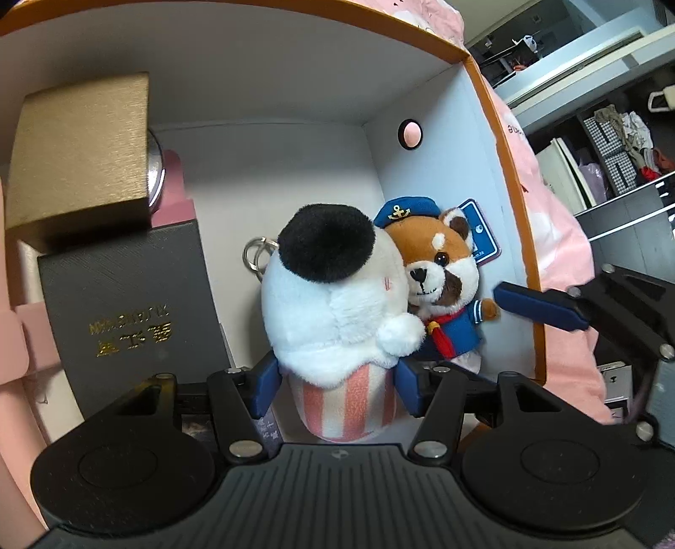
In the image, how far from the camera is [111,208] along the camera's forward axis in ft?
0.286

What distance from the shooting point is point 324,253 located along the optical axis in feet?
0.356

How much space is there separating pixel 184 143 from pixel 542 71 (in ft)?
10.946

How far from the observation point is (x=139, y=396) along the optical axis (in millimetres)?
75

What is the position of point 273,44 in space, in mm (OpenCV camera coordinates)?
(-30, -108, 111)

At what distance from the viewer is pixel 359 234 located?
4.33 inches

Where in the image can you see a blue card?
[481, 232]

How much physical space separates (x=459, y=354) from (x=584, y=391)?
0.483 ft

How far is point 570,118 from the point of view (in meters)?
1.315

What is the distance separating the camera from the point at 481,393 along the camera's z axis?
0.287ft

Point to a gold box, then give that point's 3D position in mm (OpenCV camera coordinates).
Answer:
[85,152], at (-91, -46, 78)

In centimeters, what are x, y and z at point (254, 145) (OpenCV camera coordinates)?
(-5.5, -8.7, 18.3)

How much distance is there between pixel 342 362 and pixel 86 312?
0.105 m

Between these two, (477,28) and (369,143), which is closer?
(369,143)

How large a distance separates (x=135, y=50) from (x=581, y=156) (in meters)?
2.164

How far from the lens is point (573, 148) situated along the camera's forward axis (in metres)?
1.435

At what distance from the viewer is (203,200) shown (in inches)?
6.39

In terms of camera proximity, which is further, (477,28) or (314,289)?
(477,28)

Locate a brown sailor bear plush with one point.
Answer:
(439, 279)

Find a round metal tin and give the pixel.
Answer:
(154, 169)

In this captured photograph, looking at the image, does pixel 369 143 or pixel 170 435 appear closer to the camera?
pixel 170 435
